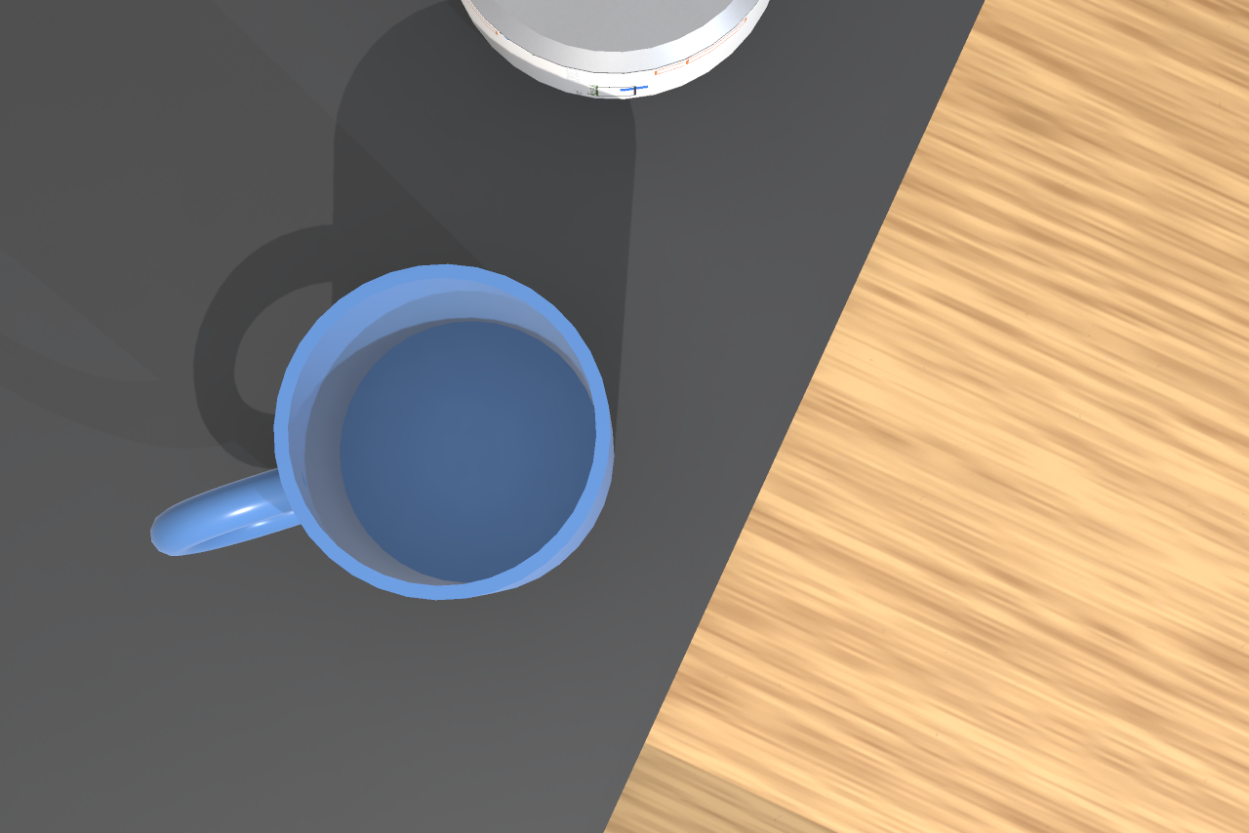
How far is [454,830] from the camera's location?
49.2 centimetres

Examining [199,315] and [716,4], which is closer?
[716,4]

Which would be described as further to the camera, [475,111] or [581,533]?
[475,111]

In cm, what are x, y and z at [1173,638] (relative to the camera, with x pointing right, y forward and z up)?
(25.6, 92.9, -10.3)

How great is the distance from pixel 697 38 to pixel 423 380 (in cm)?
10.8

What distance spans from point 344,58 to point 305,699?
0.16 meters

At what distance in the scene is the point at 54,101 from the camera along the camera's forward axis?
0.51 meters

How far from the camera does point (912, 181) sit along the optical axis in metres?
0.95

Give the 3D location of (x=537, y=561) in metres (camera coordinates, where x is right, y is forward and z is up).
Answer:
(-0.018, 0.419, -0.030)

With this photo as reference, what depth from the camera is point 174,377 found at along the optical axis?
50.1 centimetres

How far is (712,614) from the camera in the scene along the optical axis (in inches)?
36.65

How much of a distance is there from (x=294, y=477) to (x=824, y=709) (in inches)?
21.51

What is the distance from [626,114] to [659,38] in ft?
0.12

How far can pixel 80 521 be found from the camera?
1.635 feet

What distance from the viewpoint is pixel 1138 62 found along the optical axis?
3.116ft

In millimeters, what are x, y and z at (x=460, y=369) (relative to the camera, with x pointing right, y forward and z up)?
(-41, 497, 12)

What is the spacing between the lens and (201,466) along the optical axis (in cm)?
49.9

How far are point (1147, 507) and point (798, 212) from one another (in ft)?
1.59

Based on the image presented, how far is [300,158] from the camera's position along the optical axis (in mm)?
505

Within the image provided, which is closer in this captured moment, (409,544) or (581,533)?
(581,533)

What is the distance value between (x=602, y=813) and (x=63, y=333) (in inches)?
7.12
